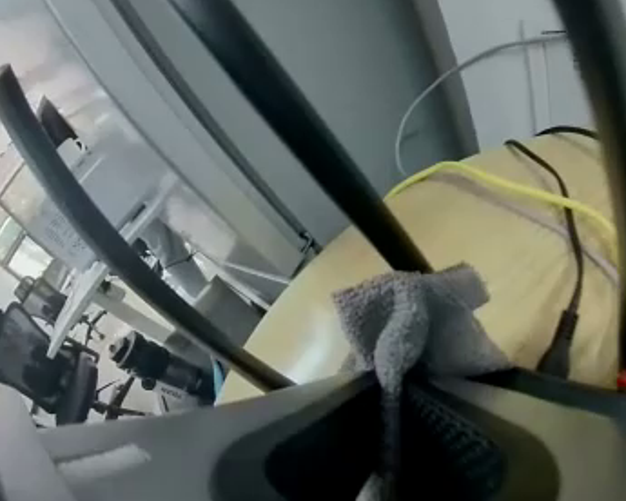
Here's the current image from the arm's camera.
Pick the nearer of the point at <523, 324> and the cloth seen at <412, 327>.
The cloth seen at <412, 327>.

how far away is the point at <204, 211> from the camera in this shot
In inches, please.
Approx. 11.2 in.

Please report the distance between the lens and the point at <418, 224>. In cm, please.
Approx. 21.4 cm.

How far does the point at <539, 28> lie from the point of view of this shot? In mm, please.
Approx. 156 mm.

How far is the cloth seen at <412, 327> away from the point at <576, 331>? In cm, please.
Approx. 9.7 cm.

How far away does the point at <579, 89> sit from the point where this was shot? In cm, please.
Approx. 16.2 cm.

